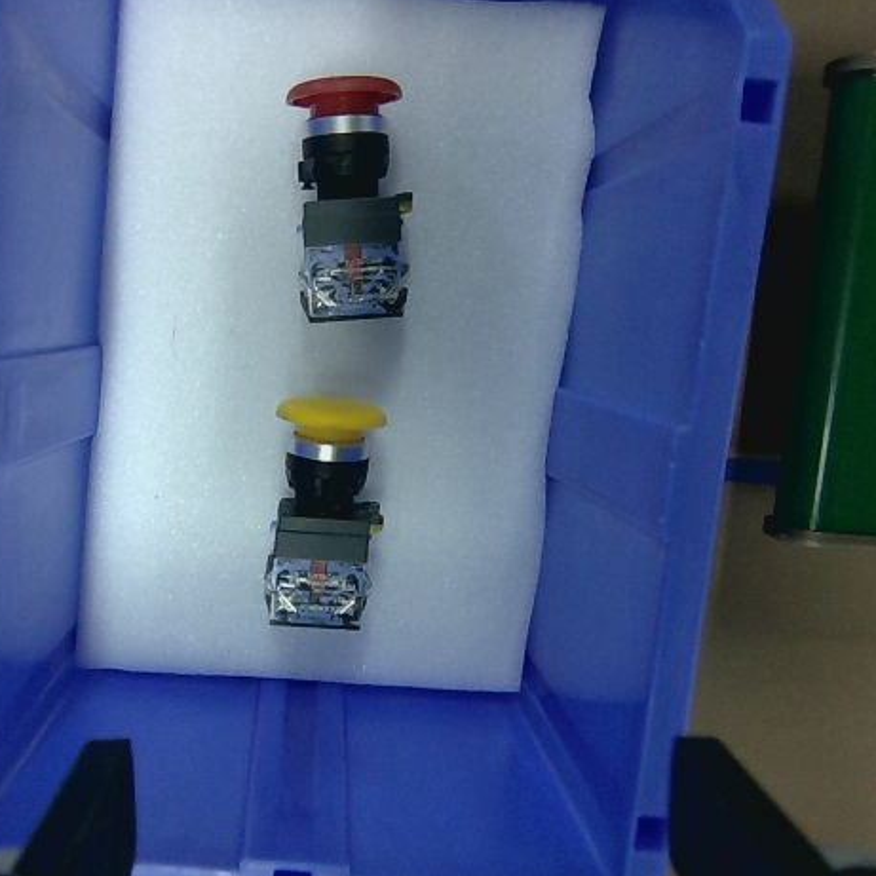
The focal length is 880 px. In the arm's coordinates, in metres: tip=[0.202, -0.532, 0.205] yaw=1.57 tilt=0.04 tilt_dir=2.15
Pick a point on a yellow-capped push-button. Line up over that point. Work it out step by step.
Yellow-capped push-button: pixel (327, 519)
Where the gripper would land: (366, 568)
Gap right in the image ≈ -0.013 m
Gap up in the image ≈ 0.018 m
Image right, in the arm's axes = (cos(yaw), sin(yaw)) = (cos(1.57), sin(1.57)) = (0.001, 1.000)
Image up, in the arm's axes = (-sin(yaw), cos(yaw)) = (-1.000, 0.001)
Move = gap right × image right + gap up × image up = -0.013 × (0.001, 1.000) + 0.018 × (-1.000, 0.001) = (-0.018, -0.013) m
Target = tip + move = (0.202, -0.532) + (-0.018, -0.013) = (0.184, -0.545) m
Length of the move = √((-0.018)² + (-0.013)²) = 0.022 m
Lined up to begin with (within 0.02 m)? 0.022 ≥ 0.02, so no
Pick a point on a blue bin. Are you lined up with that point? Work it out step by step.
Blue bin: pixel (14, 553)
Where the gripper would land: (366, 568)
Gap right in the image ≈ -0.105 m
Gap up in the image ≈ 0.018 m
Image right, in the arm's axes = (cos(yaw), sin(yaw)) = (cos(1.57), sin(1.57)) = (0.001, 1.000)
Image up, in the arm's axes = (-sin(yaw), cos(yaw)) = (-1.000, 0.001)
Move = gap right × image right + gap up × image up = -0.105 × (0.001, 1.000) + 0.018 × (-1.000, 0.001) = (-0.018, -0.105) m
Target = tip + move = (0.202, -0.532) + (-0.018, -0.105) = (0.184, -0.637) m
Length of the move = √((-0.018)² + (-0.105)²) = 0.107 m
Lined up (within 0.02 m)? 0.107 ≥ 0.02, so no
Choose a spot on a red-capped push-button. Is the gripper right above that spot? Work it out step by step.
Red-capped push-button: pixel (348, 194)
Where the gripper would land: (366, 568)
Gap right in the image ≈ -0.003 m
Gap up in the image ≈ 0.127 m
Image right, in the arm's axes = (cos(yaw), sin(yaw)) = (cos(1.57), sin(1.57)) = (0.001, 1.000)
Image up, in the arm's axes = (-sin(yaw), cos(yaw)) = (-1.000, 0.001)
Move = gap right × image right + gap up × image up = -0.003 × (0.001, 1.000) + 0.127 × (-1.000, 0.001) = (-0.127, -0.003) m
Target = tip + move = (0.202, -0.532) + (-0.127, -0.003) = (0.075, -0.535) m
Length of the move = √((-0.127)² + (-0.003)²) = 0.127 m
Lined up (within 0.02 m)? 0.127 ≥ 0.02, so no
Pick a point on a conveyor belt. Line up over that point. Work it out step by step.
Conveyor belt: pixel (869, 268)
Where the gripper would land: (366, 568)
Gap right in the image ≈ 0.166 m
Gap up in the image ≈ 0.098 m
Image right, in the arm's axes = (cos(yaw), sin(yaw)) = (cos(1.57), sin(1.57)) = (0.001, 1.000)
Image up, in the arm's axes = (-sin(yaw), cos(yaw)) = (-1.000, 0.001)
Move = gap right × image right + gap up × image up = 0.166 × (0.001, 1.000) + 0.098 × (-1.000, 0.001) = (-0.098, 0.166) m
Target = tip + move = (0.202, -0.532) + (-0.098, 0.166) = (0.104, -0.366) m
Length of the move = √((-0.098)² + 0.166²) = 0.193 m
Lined up to begin with (within 0.02 m)? 0.193 ≥ 0.02, so no
